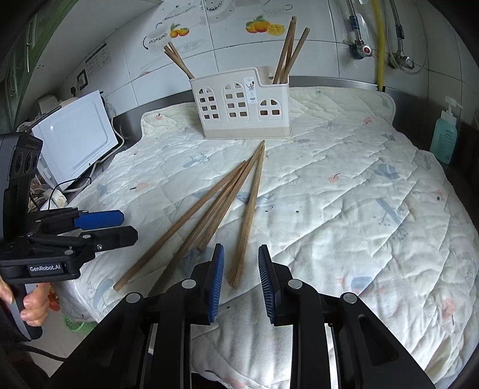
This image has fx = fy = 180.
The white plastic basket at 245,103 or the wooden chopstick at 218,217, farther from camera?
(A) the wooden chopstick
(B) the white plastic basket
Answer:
(B)
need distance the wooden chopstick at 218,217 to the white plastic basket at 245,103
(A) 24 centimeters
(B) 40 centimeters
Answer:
(A)
